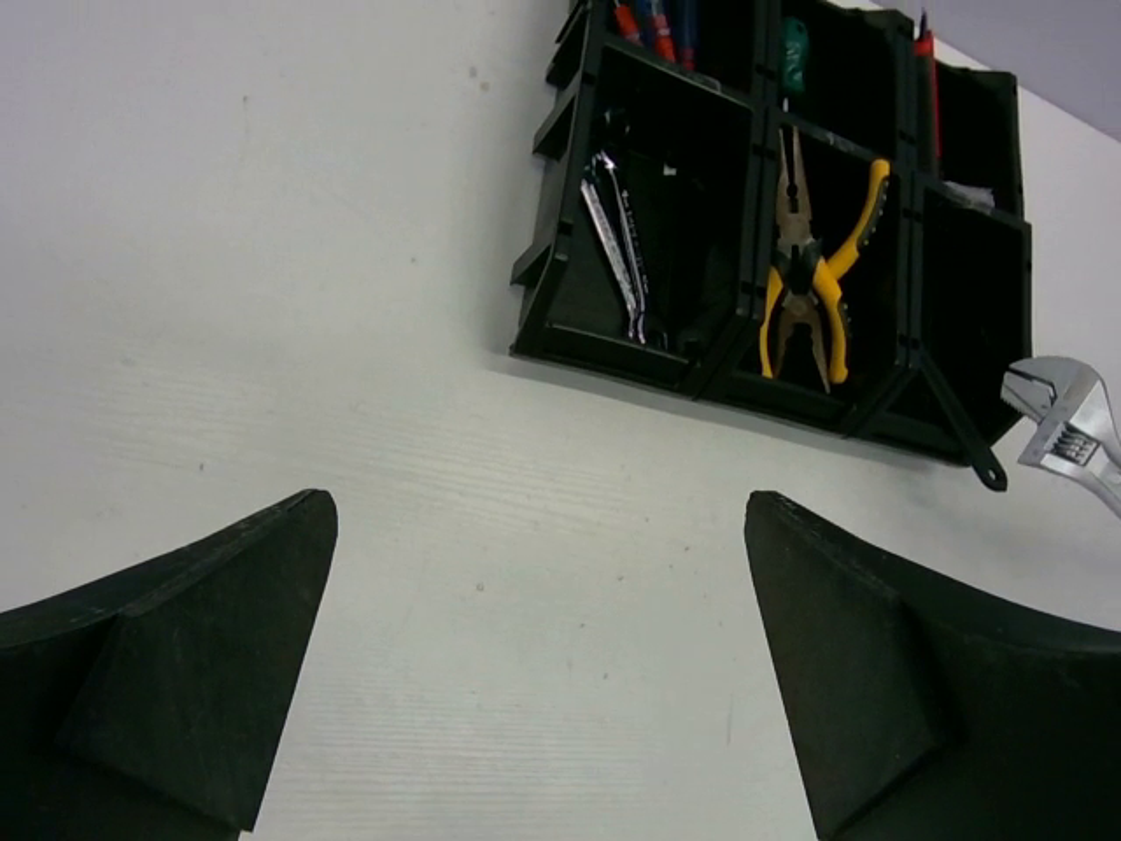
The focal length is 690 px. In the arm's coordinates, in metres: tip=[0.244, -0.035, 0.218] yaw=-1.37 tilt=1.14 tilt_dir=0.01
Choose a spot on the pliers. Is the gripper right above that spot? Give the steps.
Pliers: pixel (803, 281)
Going straight down, the gripper lands at: (384, 551)
Gap right in the picture ≈ 0.244 m
Gap up in the picture ≈ 0.172 m
Picture right, in the arm's axes = (cos(yaw), sin(yaw)) = (cos(-1.37), sin(-1.37)) = (0.199, -0.980)
Picture up, in the arm's axes = (-sin(yaw), cos(yaw)) = (0.980, 0.199)
Move = gap right × picture right + gap up × picture up = 0.244 × (0.199, -0.980) + 0.172 × (0.980, 0.199) = (0.217, -0.205) m
New position = tip + move = (0.244, -0.035) + (0.217, -0.205) = (0.461, -0.240) m
Distance to move = √(0.217² + (-0.205)²) = 0.299 m
Lined up (within 0.02 m)? 0.299 ≥ 0.02, so no
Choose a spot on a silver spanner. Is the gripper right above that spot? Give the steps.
Silver spanner: pixel (1057, 393)
Going straight down, the gripper lands at: (384, 551)
Gap right in the picture ≈ 0.371 m
Gap up in the picture ≈ 0.093 m
Picture right, in the arm's axes = (cos(yaw), sin(yaw)) = (cos(-1.37), sin(-1.37)) = (0.199, -0.980)
Picture up, in the arm's axes = (-sin(yaw), cos(yaw)) = (0.980, 0.199)
Move = gap right × picture right + gap up × picture up = 0.371 × (0.199, -0.980) + 0.093 × (0.980, 0.199) = (0.165, -0.345) m
New position = tip + move = (0.244, -0.035) + (0.165, -0.345) = (0.409, -0.380) m
Distance to move = √(0.165² + (-0.345)²) = 0.382 m
Lined up (within 0.02 m)? 0.382 ≥ 0.02, so no
